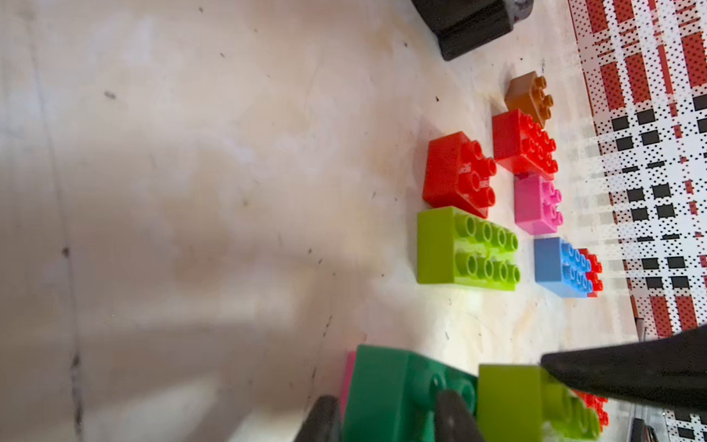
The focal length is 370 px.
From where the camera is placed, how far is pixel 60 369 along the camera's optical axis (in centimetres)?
8.1

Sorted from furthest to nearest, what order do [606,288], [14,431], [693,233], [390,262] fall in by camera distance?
[693,233] > [606,288] > [390,262] > [14,431]

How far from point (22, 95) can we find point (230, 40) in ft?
0.172

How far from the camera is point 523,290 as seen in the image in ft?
0.833

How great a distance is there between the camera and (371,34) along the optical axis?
0.164 m

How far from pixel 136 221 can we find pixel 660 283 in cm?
73.8

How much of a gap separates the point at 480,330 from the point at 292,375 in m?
0.124

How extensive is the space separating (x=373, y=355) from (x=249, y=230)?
49mm

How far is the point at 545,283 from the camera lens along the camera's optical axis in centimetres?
27.1

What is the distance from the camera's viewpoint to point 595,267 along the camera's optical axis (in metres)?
0.317

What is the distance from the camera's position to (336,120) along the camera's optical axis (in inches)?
5.59

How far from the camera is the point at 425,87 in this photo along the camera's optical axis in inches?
7.57

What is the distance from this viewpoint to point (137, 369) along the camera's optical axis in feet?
0.297

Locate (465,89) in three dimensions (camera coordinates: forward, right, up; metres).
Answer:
(0.226, 0.071, 0.078)

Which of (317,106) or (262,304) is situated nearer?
(262,304)

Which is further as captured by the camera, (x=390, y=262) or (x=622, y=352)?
(x=390, y=262)

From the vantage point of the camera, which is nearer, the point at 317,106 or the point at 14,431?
the point at 14,431

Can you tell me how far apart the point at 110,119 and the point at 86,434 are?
63 mm

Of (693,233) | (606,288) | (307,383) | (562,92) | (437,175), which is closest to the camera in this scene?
(307,383)

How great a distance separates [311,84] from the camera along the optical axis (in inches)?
5.31

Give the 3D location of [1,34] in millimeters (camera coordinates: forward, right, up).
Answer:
(79, -70, 35)

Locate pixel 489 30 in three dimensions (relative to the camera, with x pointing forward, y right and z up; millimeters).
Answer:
(191, 73, 96)

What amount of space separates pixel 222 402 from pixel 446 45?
0.194 m
